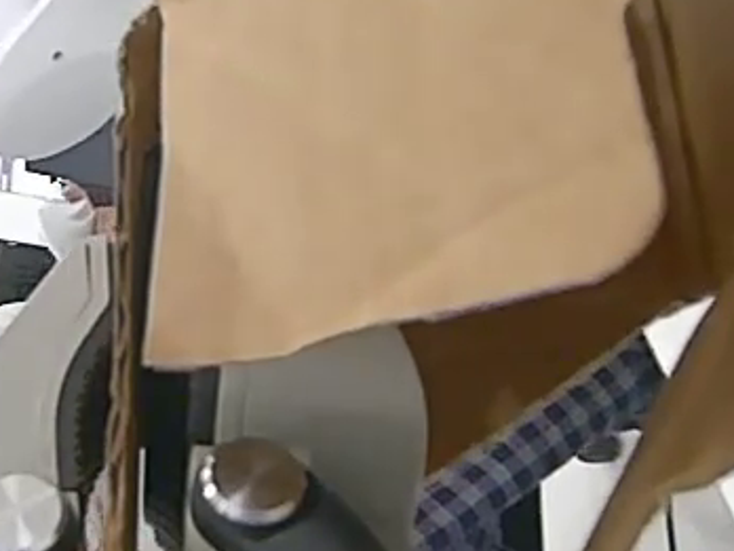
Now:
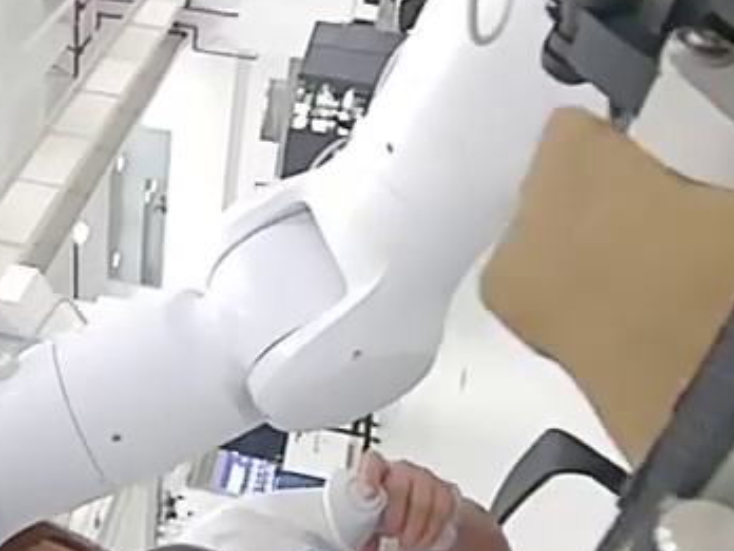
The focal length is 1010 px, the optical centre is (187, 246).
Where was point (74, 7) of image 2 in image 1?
out of view
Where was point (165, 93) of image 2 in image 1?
out of view
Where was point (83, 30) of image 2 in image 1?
out of view
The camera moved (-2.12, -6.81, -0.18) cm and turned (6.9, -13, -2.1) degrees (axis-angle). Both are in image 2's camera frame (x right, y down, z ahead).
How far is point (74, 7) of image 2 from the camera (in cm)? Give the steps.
Same point in image 1: out of view, so can't triangulate
Depth ≈ 731.5 cm
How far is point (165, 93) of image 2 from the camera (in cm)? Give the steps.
Same point in image 1: out of view, so can't triangulate
Depth ≈ 706.2 cm
